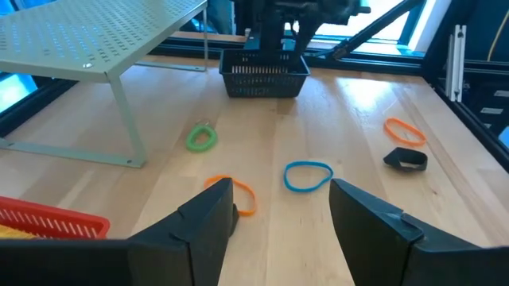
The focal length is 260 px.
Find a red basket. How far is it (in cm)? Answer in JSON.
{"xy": [52, 222], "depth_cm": 21.6}
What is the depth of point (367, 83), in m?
0.540
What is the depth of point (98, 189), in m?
0.300
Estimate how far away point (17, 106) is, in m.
0.388
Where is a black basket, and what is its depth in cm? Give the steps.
Position in the image: (258, 74)
Endpoints: (220, 73), (309, 73)
Apparent size = 309 - 220 = 89 px
True size: about 15.3 cm
Distance from the camera = focal length * true size / apparent size = 260 * 15.3 / 89 = 44.7 cm
